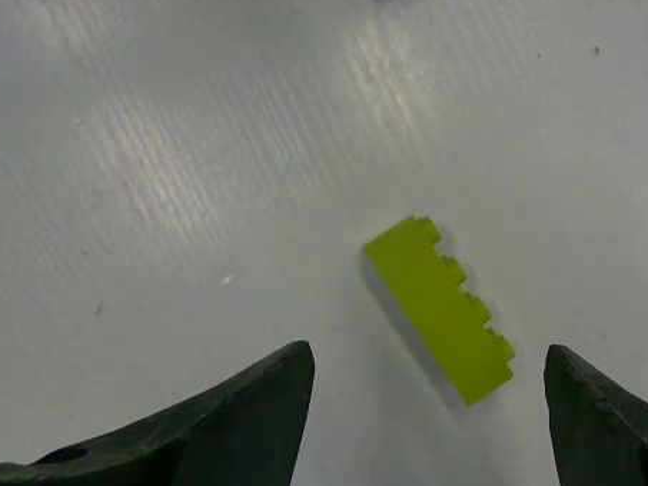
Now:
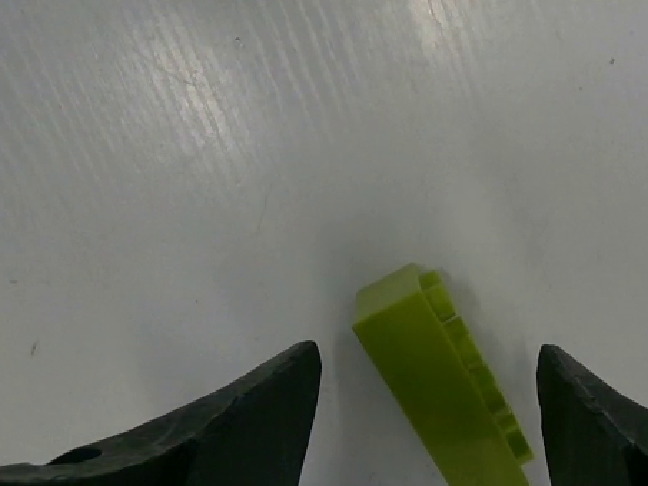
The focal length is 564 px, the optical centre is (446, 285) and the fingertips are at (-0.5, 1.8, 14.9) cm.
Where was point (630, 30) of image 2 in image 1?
[548, 33]
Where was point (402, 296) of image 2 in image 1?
[405, 238]
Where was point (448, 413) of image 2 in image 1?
[444, 318]
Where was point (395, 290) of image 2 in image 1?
[398, 235]
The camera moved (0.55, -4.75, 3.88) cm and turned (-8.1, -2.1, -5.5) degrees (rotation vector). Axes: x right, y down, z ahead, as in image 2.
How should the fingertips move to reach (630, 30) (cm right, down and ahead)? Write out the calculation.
Match in image 1: (548, 33)
Lens distortion: small
Without the rotation = (548, 33) rotated by (8.1, 2.1, 5.5) degrees = (608, -59)
Disparity in y = -59 - 30 = -89 px
Pixels from centre = -59 - 285 = -344 px
Depth = (focal length × move down - pixels from centre × move ahead) / disparity = (564 × (-4.75) - (-344) × 3.88) / (-89) = (-2679 - (-1334.72)) / (-89) = -1344.28 / (-89) = 15.1 cm
Right of the camera = (x - centre x) × depth / focal length = (630 - 446) × 15.1 / 564 = 4.9 cm
Down from the camera = (y - centre y) × depth / focal length = (30 - 285) × 15.1 / 564 = -6.8 cm
Offset = (right, down, depth) - fingertips = (4.9, -6.8, 15.1) - (-0.5, 1.8, 14.9) = (5.4, -8.6, 0.2) cm
Between the fingers? no
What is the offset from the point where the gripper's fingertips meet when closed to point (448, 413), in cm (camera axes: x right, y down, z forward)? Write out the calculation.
Match in image 1: (444, 318)
Lens distortion: small
Without the rotation = (444, 318) rotated by (8.1, 2.1, 5.5) degrees = (465, 239)
Disparity in y = 239 - 413 = -174 px
Pixels from centre = 239 - 285 = -46 px
Depth = (focal length × move down - pixels from centre × move ahead) / disparity = (564 × (-4.75) - (-46) × 3.88) / (-174) = (-2679 - (-178.48)) / (-174) = -2500.52 / (-174) = 14.4 cm
Right of the camera = (x - centre x) × depth / focal length = (448 - 446) × 14.4 / 564 = 0.1 cm
Down from the camera = (y - centre y) × depth / focal length = (413 - 285) × 14.4 / 564 = 3.3 cm
Offset = (right, down, depth) - fingertips = (0.1, 3.3, 14.4) - (-0.5, 1.8, 14.9) = (0.6, 1.5, -0.5) cm
Between the fingers? yes
